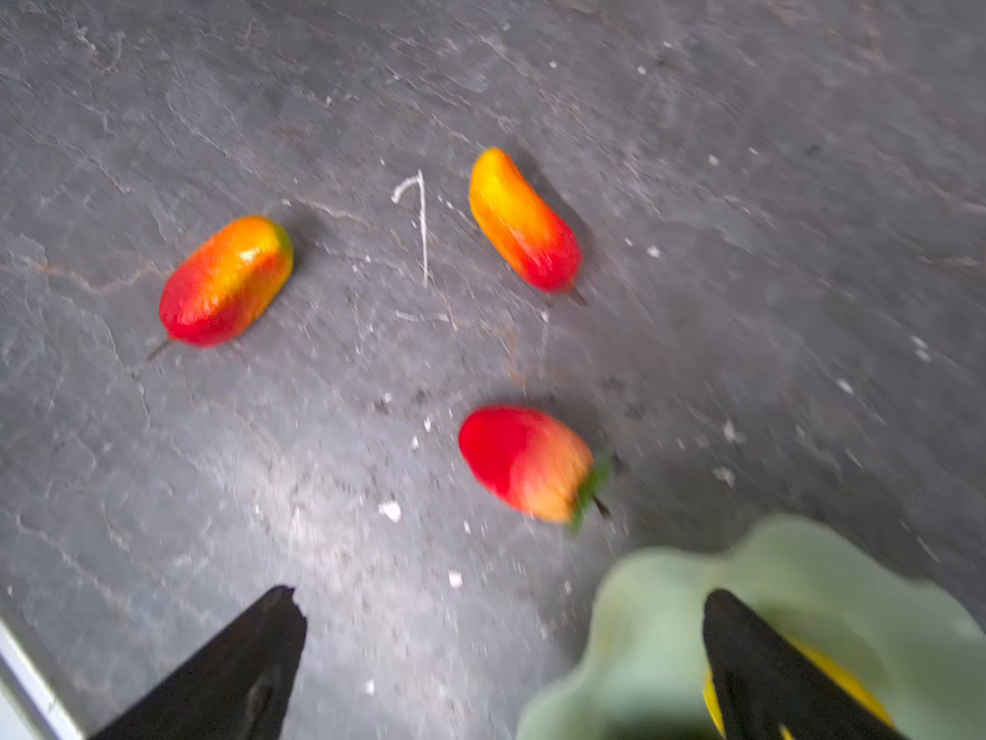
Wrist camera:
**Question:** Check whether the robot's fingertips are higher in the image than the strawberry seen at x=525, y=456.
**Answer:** No.

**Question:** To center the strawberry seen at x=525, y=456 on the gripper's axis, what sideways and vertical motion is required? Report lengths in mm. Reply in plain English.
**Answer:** The in-plane displacement from the gripper axis to the strawberry seen at x=525, y=456 amounts to 4 millimeters right and 35 millimeters down.

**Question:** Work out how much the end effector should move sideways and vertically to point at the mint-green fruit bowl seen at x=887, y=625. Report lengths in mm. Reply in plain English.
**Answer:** To point right at the mint-green fruit bowl, I need to shift 164 millimeters right and 88 millimeters down.

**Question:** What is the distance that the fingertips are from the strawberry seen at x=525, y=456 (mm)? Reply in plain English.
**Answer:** The distance from the fingertips to the strawberry seen at x=525, y=456 is 104 millimeters.

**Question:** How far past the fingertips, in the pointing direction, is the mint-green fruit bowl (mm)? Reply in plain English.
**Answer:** In the pointing direction, the distance still to close between the jaws and the mint-green fruit bowl is 56 millimeters.

